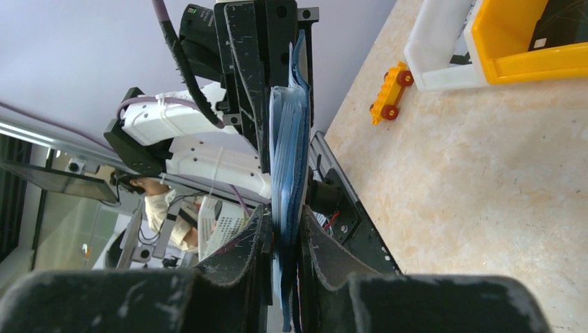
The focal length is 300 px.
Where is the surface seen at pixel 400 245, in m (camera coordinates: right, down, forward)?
(0.151, 0.110, 0.425)

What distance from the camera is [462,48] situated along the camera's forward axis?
425 millimetres

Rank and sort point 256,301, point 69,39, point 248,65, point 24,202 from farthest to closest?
point 24,202 → point 69,39 → point 248,65 → point 256,301

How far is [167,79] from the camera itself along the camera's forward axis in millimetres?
743

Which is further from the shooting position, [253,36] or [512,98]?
[512,98]

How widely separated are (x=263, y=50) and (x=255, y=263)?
6.76 inches

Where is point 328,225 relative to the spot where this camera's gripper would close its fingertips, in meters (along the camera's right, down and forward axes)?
(0.074, 0.095, 0.463)

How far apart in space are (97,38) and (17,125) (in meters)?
0.31

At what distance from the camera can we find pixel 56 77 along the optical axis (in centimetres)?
70.6

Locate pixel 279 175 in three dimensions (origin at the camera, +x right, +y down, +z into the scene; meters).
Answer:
(-0.006, 0.003, 0.121)

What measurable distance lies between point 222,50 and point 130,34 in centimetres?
59.9

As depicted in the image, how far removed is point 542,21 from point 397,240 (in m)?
0.31

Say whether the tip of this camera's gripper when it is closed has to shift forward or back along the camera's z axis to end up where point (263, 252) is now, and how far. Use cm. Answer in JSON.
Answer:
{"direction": "back", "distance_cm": 6.0}

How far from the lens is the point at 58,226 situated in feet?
11.34

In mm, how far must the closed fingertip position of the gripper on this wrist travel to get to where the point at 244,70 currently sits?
111

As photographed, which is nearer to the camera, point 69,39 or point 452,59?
point 452,59

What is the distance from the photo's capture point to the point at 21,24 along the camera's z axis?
0.65 meters

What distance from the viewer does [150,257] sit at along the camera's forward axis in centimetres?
82.1

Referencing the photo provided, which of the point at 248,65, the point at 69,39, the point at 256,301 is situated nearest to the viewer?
the point at 256,301

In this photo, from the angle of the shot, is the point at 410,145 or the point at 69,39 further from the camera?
the point at 69,39

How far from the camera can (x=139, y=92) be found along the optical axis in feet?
1.54

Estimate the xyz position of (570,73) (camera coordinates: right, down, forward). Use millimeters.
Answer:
(242, -83, 259)

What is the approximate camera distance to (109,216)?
3.53m

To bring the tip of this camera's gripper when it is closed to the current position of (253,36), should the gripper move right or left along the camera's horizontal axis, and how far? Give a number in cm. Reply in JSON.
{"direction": "left", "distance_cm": 2.5}

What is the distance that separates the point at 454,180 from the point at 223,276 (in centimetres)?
37.8

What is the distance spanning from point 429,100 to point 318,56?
38.8 cm

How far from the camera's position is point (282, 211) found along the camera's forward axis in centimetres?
12.0
